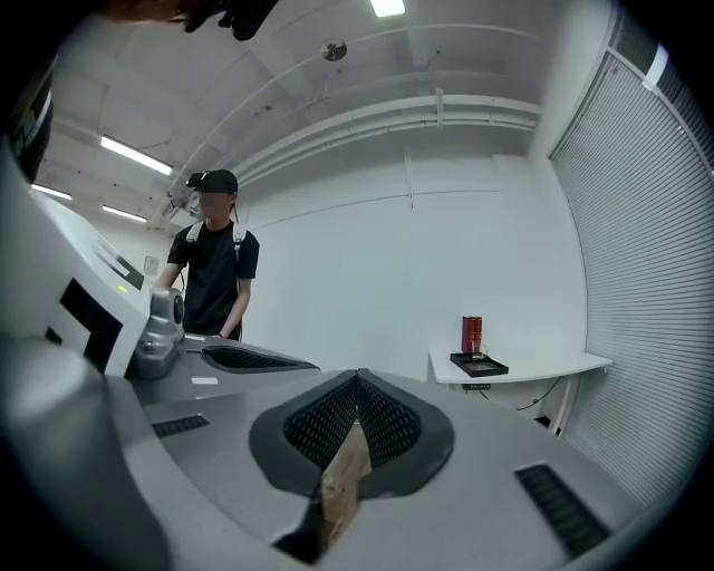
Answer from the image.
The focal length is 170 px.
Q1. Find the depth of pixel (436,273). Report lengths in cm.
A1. 127.3

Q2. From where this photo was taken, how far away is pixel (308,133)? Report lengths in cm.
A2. 125.0

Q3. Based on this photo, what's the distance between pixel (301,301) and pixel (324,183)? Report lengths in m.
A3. 1.366

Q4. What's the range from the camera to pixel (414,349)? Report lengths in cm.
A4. 126.2

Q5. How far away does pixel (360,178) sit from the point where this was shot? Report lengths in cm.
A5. 160.6

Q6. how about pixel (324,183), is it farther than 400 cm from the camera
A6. no

